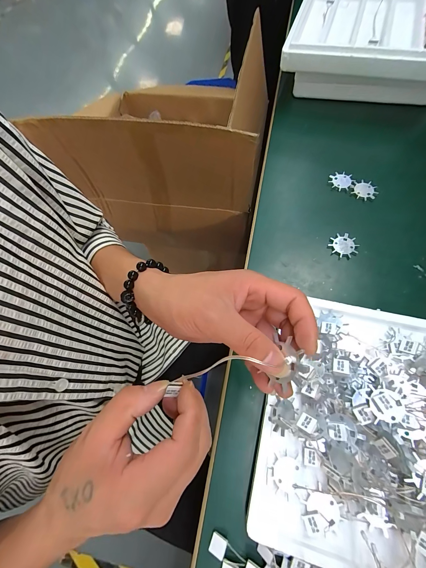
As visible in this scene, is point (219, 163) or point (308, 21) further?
point (308, 21)

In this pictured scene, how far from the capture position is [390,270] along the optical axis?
1.120ft

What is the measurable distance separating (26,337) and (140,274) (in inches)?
3.95

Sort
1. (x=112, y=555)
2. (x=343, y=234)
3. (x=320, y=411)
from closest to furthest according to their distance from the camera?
1. (x=320, y=411)
2. (x=343, y=234)
3. (x=112, y=555)

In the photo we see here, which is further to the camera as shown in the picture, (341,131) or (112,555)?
(112,555)

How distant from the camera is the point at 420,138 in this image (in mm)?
480

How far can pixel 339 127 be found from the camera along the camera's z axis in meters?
0.482

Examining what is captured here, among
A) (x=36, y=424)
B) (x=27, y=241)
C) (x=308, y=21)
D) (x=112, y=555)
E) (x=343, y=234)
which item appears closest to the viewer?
(x=27, y=241)

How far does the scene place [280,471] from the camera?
0.246m

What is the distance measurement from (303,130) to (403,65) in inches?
6.34

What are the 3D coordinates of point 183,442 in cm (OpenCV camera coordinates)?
(-1.9, 10.2, 15.7)

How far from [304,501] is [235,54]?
4.054 ft

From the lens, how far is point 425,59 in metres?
0.379

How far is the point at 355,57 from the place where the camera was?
16.02 inches

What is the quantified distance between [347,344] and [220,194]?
40.4 cm

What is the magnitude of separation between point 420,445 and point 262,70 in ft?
2.377

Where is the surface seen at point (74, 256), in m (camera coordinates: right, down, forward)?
(-0.138, -0.027, 0.243)

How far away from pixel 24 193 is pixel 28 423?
199 millimetres

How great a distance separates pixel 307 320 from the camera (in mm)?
179

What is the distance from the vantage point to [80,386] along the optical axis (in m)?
0.255

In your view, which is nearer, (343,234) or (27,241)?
(27,241)

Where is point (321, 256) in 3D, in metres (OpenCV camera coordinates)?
(0.160, -0.041, 0.362)

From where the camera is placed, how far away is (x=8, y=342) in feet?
0.584
